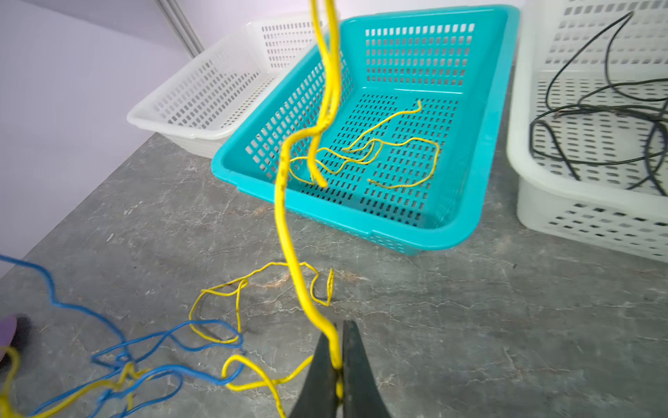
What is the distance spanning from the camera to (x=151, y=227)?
38.0 cm

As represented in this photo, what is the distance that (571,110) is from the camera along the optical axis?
30.9 centimetres

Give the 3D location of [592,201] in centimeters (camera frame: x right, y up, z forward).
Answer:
(15.7, 0.0, 14.4)

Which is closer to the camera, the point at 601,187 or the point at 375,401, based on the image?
the point at 375,401

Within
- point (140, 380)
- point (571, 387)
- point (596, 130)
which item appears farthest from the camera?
point (596, 130)

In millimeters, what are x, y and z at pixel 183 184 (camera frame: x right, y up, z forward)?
(-280, 27, 424)

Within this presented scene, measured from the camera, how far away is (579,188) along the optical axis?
14.7cm

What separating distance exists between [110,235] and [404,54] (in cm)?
56.7

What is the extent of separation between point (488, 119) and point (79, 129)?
724 mm

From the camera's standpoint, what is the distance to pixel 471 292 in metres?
0.223

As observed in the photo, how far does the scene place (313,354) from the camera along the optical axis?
73mm

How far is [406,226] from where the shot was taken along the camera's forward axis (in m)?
0.159

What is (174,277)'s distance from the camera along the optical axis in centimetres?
31.4

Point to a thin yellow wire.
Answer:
[282, 213]

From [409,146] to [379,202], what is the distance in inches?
3.94

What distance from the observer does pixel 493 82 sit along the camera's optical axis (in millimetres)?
220

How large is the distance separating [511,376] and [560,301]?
0.251 ft

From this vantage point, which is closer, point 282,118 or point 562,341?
point 562,341
